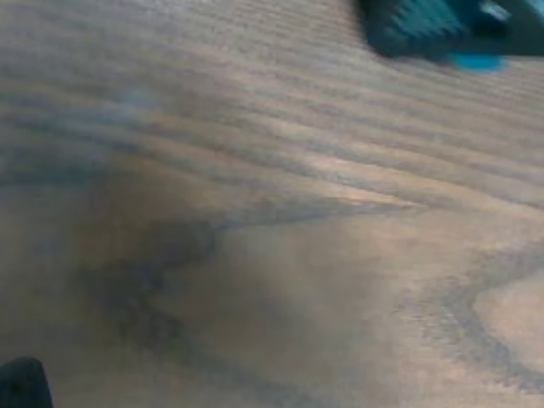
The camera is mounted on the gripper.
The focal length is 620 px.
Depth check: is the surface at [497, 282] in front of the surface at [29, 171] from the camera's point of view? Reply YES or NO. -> NO
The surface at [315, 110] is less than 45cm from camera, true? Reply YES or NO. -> YES
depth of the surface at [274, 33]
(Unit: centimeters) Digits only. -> 22.3
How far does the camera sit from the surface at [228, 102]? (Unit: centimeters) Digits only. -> 20.8
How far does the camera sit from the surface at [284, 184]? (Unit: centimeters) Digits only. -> 20.6
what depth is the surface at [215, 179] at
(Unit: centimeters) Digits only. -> 19.9
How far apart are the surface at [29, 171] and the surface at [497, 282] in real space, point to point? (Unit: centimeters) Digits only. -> 16.1
